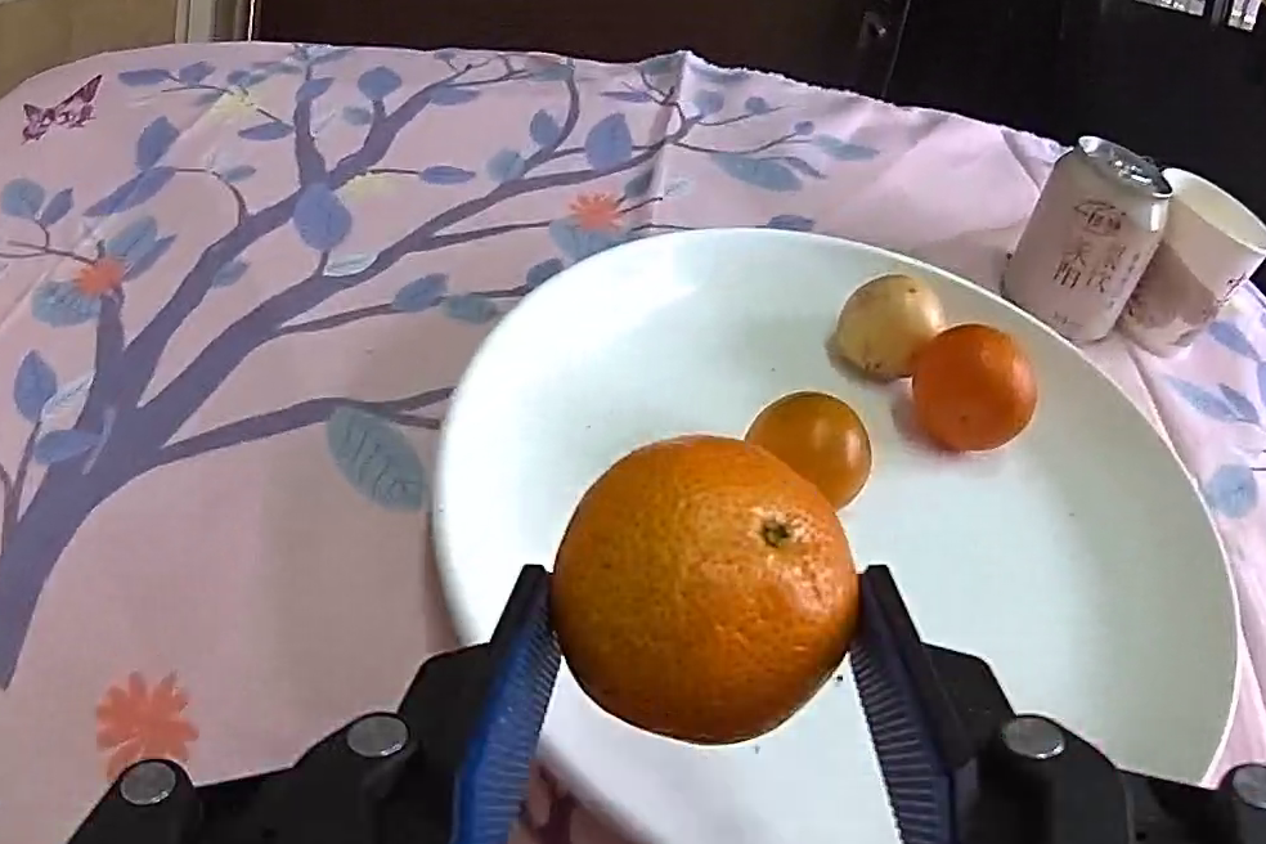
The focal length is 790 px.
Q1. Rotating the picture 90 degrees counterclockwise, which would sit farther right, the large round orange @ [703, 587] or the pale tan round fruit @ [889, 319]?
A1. the large round orange

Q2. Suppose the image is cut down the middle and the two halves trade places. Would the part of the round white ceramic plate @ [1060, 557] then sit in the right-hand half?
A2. no

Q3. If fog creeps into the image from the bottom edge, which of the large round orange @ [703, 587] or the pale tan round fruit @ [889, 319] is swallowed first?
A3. the large round orange

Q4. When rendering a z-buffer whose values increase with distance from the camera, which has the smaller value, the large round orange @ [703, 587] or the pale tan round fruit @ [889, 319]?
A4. the large round orange

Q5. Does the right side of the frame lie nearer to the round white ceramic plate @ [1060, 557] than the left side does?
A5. yes

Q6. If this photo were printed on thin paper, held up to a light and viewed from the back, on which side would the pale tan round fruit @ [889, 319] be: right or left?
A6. left

